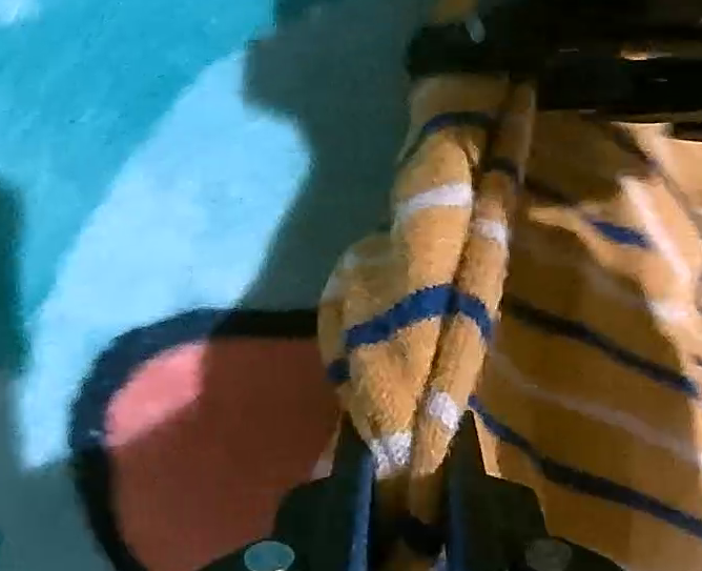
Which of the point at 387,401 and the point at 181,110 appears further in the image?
the point at 181,110

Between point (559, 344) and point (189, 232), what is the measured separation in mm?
108

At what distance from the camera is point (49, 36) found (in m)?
0.141

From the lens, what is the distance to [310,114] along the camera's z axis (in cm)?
18.4

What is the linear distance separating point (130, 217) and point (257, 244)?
0.117ft

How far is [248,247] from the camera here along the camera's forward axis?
0.555 feet

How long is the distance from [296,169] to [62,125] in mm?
67

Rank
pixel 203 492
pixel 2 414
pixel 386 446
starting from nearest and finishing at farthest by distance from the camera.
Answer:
pixel 386 446 < pixel 2 414 < pixel 203 492

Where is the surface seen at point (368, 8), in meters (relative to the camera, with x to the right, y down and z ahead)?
(0.005, -0.091, 0.201)

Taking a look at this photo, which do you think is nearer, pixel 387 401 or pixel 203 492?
pixel 387 401

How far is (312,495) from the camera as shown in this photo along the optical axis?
96mm

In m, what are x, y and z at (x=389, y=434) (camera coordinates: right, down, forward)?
(0.006, 0.025, 0.108)

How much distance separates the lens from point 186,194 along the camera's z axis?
161 millimetres

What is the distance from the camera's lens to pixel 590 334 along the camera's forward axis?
18.4 cm

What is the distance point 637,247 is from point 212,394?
140mm

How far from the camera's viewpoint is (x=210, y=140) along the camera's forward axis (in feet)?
0.543

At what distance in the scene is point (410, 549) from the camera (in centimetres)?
10.7

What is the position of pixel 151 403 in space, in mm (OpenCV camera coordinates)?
(-48, 28, 150)

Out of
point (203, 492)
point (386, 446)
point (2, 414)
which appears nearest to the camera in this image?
point (386, 446)

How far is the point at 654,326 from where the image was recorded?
19.6 cm

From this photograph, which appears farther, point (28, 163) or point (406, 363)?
point (28, 163)

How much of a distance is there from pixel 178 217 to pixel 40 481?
7.3 cm

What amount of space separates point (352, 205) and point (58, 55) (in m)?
0.094
